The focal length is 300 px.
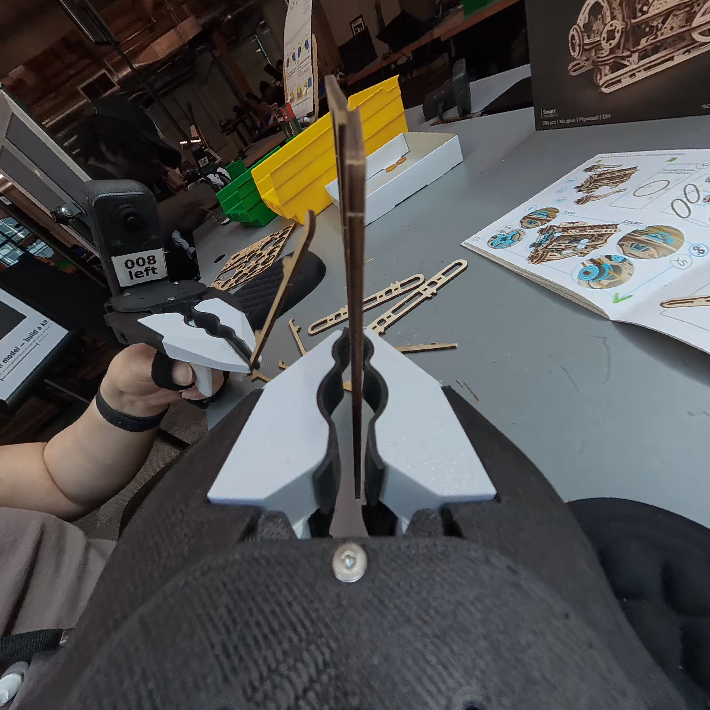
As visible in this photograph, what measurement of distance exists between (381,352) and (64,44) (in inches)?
274.14

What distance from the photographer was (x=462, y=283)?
0.839ft

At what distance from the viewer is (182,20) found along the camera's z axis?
14.797 feet

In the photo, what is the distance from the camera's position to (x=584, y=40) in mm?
273

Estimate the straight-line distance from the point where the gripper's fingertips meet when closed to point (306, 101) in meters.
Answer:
1.293

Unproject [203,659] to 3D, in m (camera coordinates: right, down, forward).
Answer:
(-0.021, 0.041, 0.041)

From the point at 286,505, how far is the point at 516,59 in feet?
8.882

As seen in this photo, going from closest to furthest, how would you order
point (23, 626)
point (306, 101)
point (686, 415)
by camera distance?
point (686, 415) → point (23, 626) → point (306, 101)

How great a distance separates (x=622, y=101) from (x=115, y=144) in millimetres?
1845

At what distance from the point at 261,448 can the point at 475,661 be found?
5.6 centimetres

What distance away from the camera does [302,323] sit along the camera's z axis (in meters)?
0.343

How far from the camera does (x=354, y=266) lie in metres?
0.075

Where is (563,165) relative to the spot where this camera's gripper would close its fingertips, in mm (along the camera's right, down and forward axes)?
(206, -174, 140)

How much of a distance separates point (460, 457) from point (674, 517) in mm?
97

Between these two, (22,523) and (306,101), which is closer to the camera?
(22,523)

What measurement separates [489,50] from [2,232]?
21.891 ft

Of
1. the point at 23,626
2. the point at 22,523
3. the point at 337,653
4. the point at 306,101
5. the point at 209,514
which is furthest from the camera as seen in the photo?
the point at 306,101

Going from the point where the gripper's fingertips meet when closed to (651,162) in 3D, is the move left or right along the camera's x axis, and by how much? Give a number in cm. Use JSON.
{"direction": "right", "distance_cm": 22.8}

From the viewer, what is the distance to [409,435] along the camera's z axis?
0.079m

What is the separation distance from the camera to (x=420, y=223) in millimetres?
358

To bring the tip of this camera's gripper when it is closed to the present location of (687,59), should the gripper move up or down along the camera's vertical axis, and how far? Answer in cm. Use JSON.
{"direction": "up", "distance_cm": 21.6}

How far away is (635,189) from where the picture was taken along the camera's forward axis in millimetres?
218

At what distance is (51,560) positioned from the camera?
0.252 meters

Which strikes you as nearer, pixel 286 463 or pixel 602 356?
pixel 286 463

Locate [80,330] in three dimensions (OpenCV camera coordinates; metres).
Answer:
(-0.658, -0.058, 0.715)

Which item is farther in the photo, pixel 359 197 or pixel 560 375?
pixel 560 375

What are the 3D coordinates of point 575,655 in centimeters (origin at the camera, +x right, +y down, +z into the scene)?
(3.0, 4.1, 4.1)
